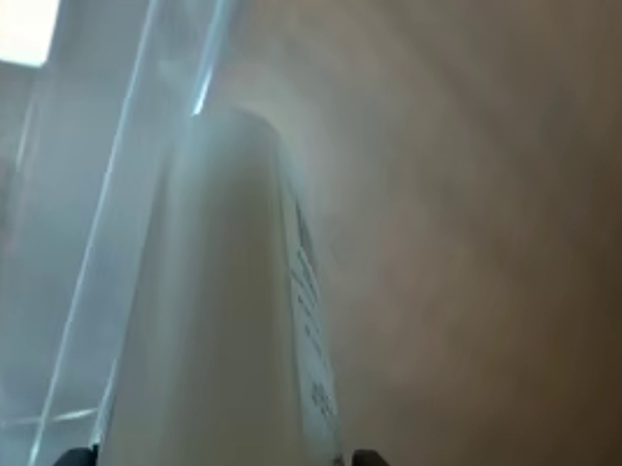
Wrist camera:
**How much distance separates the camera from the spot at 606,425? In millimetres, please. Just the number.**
708

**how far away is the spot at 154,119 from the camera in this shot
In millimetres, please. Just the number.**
307

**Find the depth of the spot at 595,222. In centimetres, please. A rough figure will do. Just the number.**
53

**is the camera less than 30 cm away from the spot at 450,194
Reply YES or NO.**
NO

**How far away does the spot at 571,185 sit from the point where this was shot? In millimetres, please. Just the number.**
498

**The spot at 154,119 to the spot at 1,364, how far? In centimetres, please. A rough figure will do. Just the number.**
13

